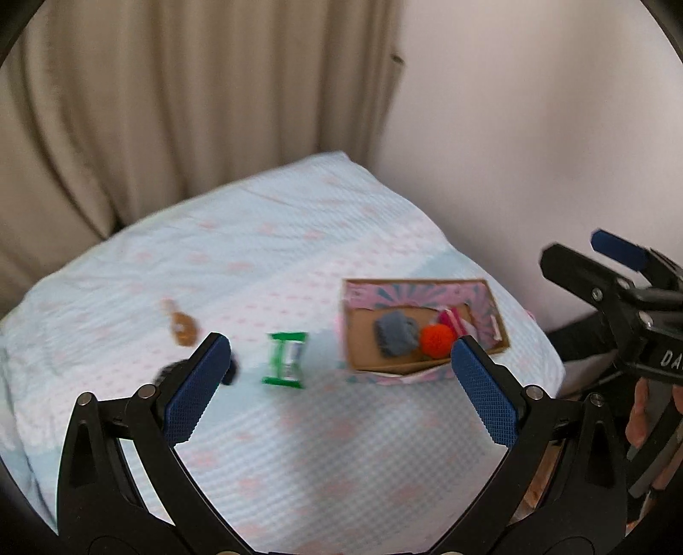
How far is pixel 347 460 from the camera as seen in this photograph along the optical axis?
1.179 ft

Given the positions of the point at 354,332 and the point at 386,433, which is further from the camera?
the point at 354,332

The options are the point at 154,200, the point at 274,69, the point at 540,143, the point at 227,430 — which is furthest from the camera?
the point at 154,200

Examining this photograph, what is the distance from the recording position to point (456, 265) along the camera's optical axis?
0.662 m

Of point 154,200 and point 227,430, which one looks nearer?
point 227,430

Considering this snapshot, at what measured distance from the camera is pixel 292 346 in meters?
0.449

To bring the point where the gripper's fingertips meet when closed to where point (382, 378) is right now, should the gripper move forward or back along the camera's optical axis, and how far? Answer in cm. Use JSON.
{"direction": "forward", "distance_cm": 28.9}

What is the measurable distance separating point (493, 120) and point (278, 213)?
0.665m

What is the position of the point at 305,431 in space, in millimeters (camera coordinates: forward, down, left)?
(388, 293, 62)

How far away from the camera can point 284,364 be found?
431 millimetres

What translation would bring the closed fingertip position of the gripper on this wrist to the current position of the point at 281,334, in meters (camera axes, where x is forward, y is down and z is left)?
(0.338, 0.098, 0.111)

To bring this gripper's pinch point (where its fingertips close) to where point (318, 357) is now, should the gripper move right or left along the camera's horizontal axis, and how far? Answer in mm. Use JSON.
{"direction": "left", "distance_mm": 44}

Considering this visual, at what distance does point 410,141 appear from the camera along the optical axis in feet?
2.811

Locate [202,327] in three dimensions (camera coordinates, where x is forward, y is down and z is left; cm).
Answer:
(48.6, 13.5, 29.0)

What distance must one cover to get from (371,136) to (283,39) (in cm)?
51.5

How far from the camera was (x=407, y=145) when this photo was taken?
87.9cm

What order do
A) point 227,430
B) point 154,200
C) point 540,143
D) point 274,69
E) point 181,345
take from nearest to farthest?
1. point 227,430
2. point 181,345
3. point 540,143
4. point 274,69
5. point 154,200

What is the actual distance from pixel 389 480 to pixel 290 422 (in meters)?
0.205

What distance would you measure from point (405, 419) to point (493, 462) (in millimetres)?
227

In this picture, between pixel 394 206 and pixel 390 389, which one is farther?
pixel 394 206

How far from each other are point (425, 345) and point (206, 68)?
85.5 cm

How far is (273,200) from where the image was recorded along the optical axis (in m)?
0.703

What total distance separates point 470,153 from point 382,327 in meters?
0.593

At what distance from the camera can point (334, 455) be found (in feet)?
1.193

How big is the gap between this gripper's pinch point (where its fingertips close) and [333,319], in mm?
413

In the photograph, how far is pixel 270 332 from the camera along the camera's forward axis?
0.502 metres

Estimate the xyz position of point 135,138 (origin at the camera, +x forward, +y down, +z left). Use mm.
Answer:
(481, -330, 547)
